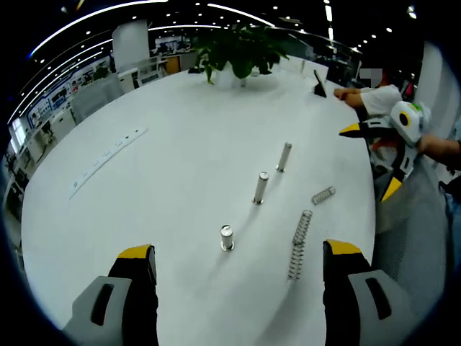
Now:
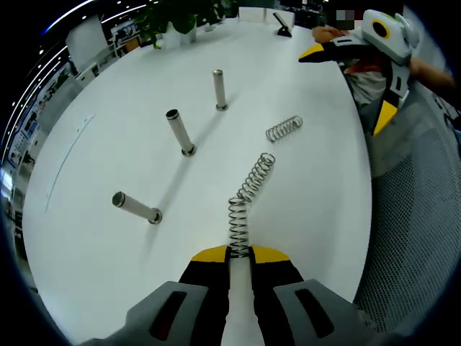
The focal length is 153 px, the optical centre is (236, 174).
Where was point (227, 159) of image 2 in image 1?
[286, 213]
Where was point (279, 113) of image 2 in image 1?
[320, 182]
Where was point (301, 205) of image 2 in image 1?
hidden
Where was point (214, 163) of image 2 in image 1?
[276, 215]
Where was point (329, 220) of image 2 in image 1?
hidden
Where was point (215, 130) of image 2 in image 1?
[276, 188]
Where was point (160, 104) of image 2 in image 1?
[225, 149]
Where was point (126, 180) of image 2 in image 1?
[196, 211]
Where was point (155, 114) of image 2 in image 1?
[222, 158]
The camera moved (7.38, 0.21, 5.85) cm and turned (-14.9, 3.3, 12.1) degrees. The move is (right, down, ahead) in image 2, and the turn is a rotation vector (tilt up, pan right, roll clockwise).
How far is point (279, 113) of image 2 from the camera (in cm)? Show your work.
In image 1: (320, 182)
Lens distortion: too large to triangulate
Depth ≈ 19.5 cm
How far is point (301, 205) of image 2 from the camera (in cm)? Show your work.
In image 1: hidden, so can't triangulate
Depth ≈ 13.8 cm
